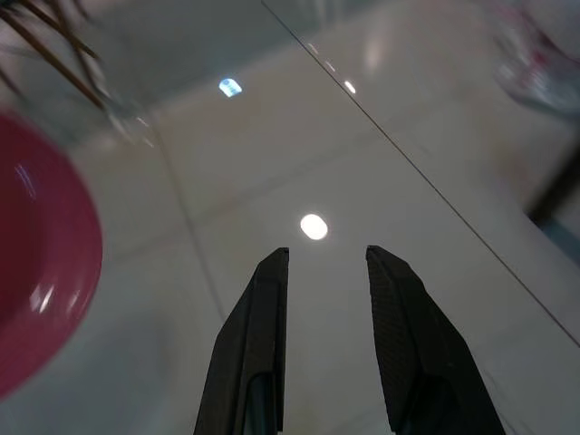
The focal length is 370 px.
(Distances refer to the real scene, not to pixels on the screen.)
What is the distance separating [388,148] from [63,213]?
0.78 meters

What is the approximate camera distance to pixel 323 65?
1159 mm

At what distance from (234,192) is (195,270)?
22.2 centimetres

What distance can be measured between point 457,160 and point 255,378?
0.93 metres

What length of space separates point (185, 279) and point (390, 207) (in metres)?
0.50

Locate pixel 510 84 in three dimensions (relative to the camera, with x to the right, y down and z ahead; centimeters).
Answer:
(56.7, -33.0, 93.2)

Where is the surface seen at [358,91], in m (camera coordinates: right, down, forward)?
(0.203, -0.357, 1.066)

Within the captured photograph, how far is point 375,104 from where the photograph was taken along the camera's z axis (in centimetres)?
102.4

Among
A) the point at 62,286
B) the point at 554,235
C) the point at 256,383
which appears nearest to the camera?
the point at 256,383

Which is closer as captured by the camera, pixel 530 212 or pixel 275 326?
pixel 275 326

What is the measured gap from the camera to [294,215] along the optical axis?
880 millimetres

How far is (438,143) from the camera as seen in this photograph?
914mm

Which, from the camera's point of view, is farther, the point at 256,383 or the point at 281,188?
the point at 281,188

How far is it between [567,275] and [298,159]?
64.2 centimetres

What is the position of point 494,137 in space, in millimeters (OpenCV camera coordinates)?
(504, -188, 895)

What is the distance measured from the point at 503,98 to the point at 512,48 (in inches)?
4.70

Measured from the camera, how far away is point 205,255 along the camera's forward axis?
874 mm

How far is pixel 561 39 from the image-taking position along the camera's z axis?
31.41 inches

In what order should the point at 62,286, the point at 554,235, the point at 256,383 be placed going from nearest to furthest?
the point at 256,383, the point at 62,286, the point at 554,235

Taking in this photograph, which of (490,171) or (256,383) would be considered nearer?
(256,383)

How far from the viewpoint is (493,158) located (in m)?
0.87

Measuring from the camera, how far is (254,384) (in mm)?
66

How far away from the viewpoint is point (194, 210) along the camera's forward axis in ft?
3.11
